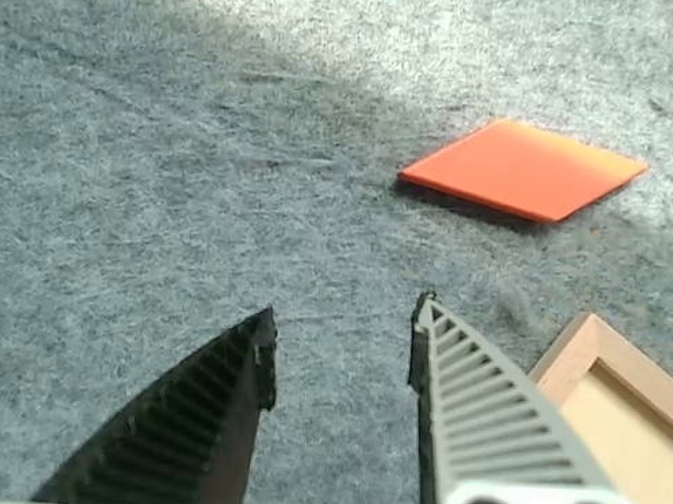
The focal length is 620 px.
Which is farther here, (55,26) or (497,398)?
(55,26)

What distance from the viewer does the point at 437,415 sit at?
0.098 meters

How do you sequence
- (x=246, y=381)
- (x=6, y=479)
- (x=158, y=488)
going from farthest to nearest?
(x=6, y=479)
(x=246, y=381)
(x=158, y=488)

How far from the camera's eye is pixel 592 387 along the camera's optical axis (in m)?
0.192

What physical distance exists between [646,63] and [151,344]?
0.175m

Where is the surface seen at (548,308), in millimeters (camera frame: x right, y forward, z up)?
(65, 194, -17)

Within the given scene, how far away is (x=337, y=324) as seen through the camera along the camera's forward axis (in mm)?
186

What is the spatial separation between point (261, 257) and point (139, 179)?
4.3 cm

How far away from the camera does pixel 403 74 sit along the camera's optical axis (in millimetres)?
190

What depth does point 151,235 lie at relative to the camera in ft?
0.591

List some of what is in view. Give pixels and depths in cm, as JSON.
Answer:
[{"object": "orange parallelogram", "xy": [522, 168], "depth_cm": 18.4}]

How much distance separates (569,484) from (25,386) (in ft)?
0.496

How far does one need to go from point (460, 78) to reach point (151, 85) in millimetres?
94

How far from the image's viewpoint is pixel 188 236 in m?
0.181

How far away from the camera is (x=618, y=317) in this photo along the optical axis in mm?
197

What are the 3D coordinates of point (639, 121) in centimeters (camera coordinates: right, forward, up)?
(9.5, 19.8, 4.1)

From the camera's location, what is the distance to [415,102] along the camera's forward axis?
19.0 cm

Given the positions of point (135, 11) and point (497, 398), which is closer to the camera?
point (497, 398)
